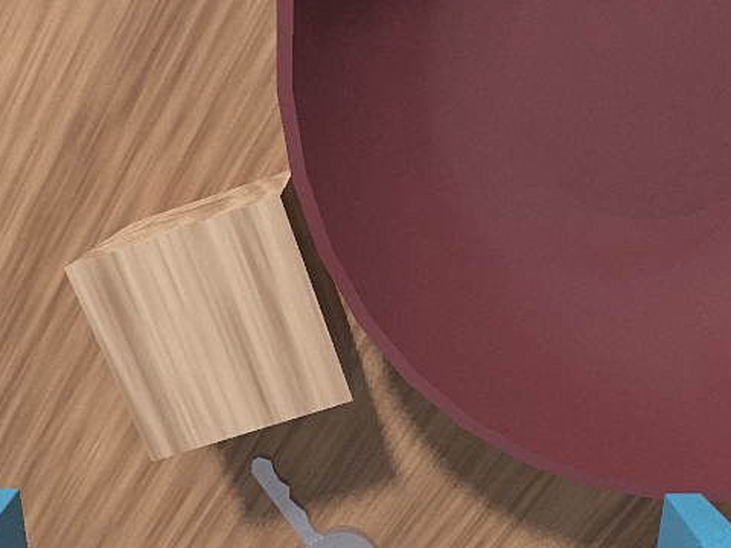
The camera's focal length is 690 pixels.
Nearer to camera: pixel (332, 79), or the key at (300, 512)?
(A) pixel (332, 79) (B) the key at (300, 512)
A
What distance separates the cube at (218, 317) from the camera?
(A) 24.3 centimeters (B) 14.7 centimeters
B
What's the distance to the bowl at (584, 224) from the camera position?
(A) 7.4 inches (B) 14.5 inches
A
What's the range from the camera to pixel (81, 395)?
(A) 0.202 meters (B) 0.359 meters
A
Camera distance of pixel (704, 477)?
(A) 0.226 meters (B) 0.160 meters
B
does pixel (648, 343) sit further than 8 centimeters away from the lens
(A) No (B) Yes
B
